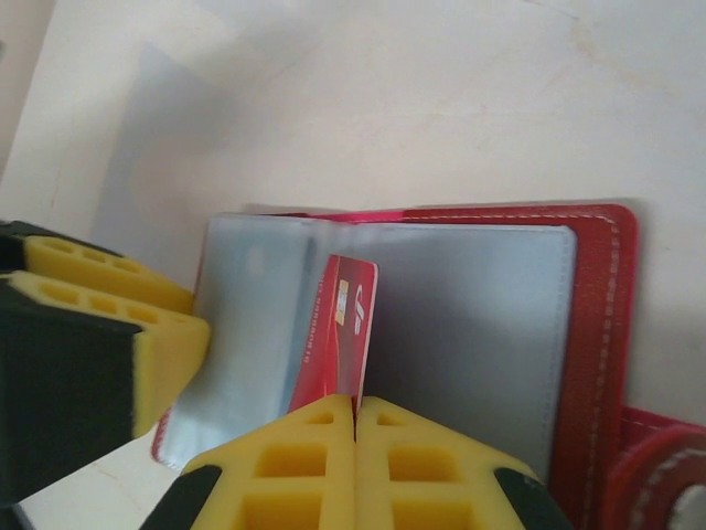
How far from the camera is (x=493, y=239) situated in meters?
0.112

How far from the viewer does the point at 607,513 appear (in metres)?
0.084

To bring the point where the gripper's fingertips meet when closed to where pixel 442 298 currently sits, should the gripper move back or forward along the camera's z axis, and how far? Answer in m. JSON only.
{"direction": "forward", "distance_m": 0.023}

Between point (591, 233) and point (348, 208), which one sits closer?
point (591, 233)

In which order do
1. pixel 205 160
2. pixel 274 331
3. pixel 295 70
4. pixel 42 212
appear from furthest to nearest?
pixel 42 212 > pixel 205 160 > pixel 295 70 > pixel 274 331

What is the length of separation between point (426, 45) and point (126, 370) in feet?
0.448

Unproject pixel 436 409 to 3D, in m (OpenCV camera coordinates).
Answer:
(0.022, 0.037, 0.110)

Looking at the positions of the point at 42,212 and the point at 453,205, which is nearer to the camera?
the point at 453,205

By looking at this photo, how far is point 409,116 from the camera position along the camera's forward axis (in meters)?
0.140

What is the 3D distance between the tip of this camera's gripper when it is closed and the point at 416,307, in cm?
3.8

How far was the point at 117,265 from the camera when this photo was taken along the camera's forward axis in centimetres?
17.2

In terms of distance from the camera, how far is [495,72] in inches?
4.86

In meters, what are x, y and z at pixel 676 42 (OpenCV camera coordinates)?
(0.073, -0.050, 0.097)

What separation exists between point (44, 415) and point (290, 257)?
80 millimetres

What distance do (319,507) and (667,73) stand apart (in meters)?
0.113

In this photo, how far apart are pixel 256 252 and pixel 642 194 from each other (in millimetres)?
114

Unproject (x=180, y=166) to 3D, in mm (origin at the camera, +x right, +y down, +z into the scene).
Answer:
(-90, -52, 228)

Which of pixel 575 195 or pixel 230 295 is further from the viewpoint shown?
pixel 230 295

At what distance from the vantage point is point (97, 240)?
27.7 cm

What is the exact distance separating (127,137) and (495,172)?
25.7cm

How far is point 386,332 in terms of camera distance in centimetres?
12.5

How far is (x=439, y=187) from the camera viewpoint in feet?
0.416

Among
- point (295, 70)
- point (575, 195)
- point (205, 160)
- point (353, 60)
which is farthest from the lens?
point (205, 160)

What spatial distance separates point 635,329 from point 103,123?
35.4 centimetres

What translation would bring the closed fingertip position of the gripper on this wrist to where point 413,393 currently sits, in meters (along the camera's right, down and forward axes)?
(0.015, 0.001, 0.021)

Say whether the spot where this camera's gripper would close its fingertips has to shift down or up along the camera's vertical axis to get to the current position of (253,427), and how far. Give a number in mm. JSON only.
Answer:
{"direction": "down", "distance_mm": 19}

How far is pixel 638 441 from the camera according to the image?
8.4 centimetres
